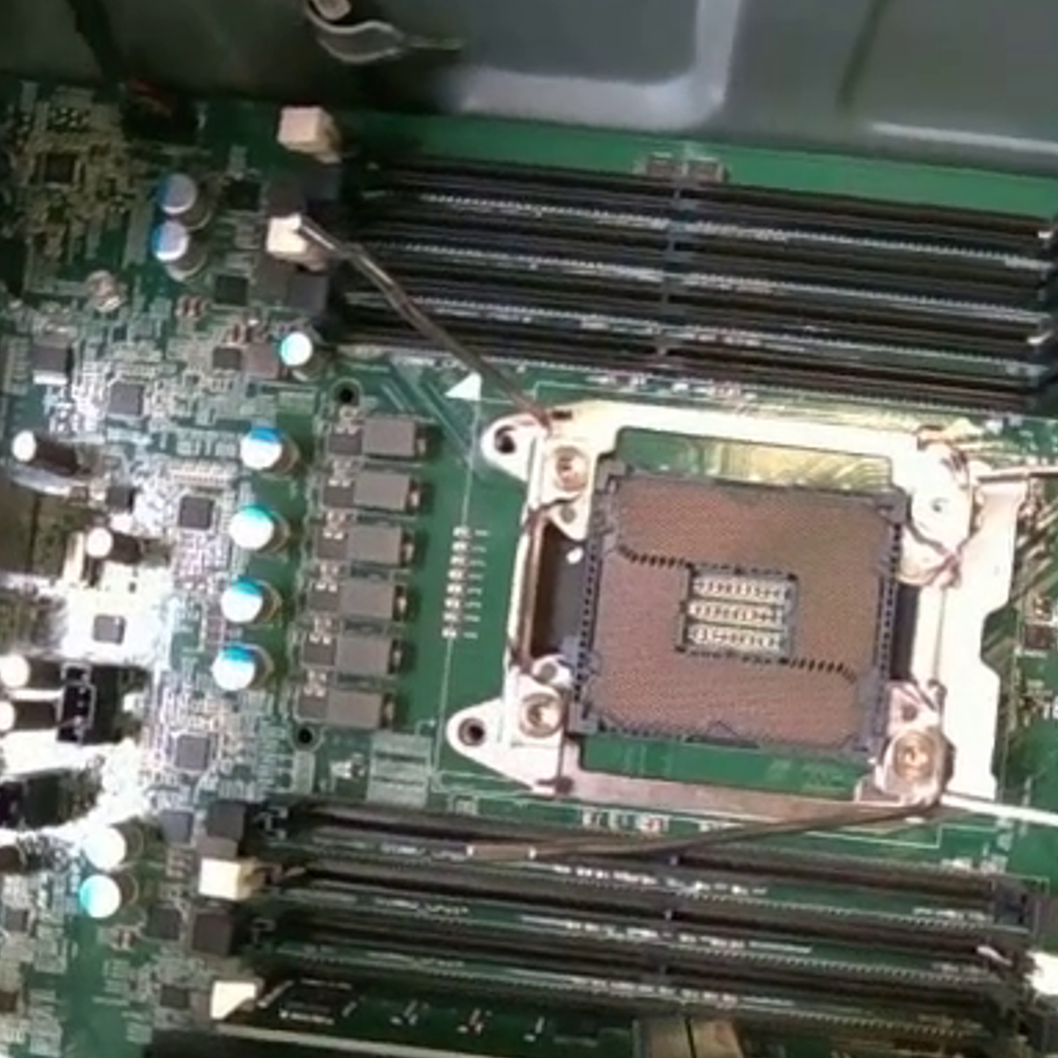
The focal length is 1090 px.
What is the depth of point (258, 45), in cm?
19.8
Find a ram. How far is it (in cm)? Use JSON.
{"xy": [551, 1015], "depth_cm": 20.2}
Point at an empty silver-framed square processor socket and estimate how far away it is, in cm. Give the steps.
Location: (730, 603)
Endpoints: (512, 591), (982, 636)
Span in pixels = √((982 − 512)² + (636 − 591)²) = 472 px
Physical span ≈ 8.7 cm
Depth = focal length × physical span / span in pixels = 1090 × 8.7 / 472 = 20.1 cm
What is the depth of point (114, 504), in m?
0.21
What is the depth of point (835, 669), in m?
0.21
